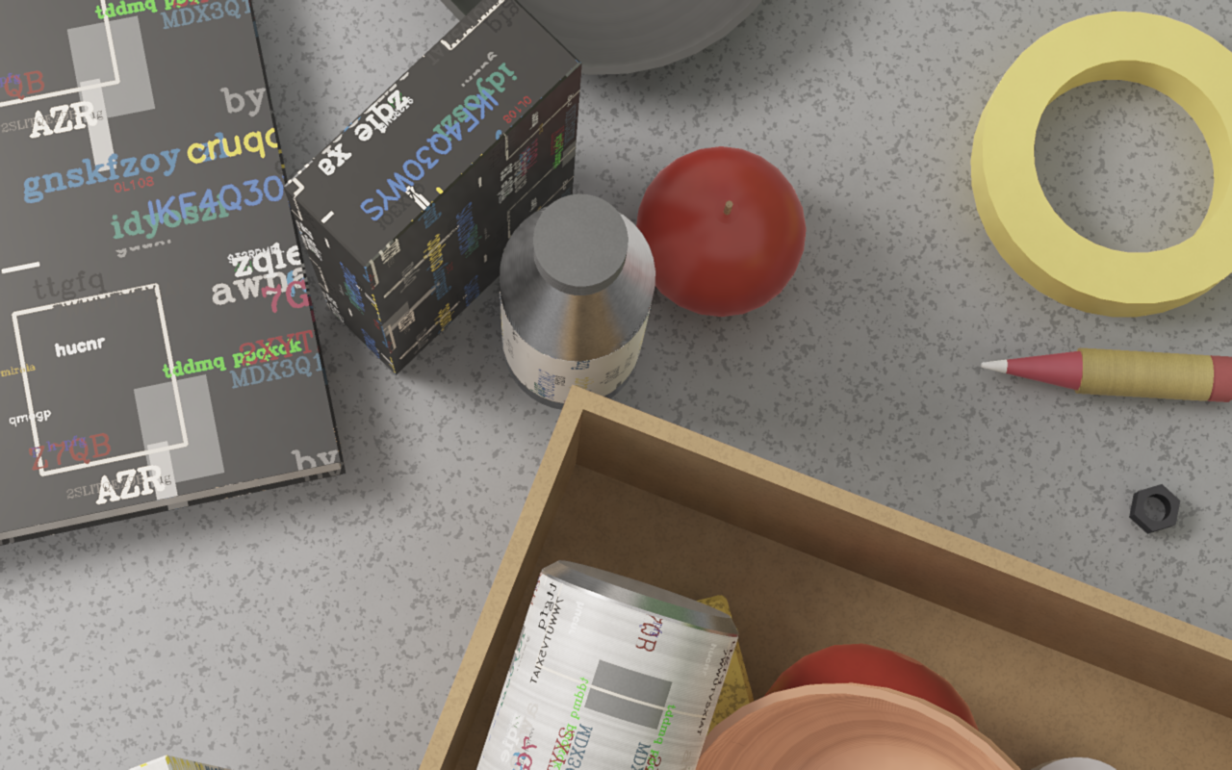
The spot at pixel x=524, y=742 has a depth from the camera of 73cm.
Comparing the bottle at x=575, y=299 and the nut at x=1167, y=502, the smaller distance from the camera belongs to the bottle.
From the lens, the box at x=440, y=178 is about 74cm away.
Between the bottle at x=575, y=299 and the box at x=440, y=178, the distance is 6cm.
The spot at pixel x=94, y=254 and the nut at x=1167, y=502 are 41cm apart.
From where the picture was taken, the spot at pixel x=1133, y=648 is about 82cm away.
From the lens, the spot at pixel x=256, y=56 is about 89cm away.
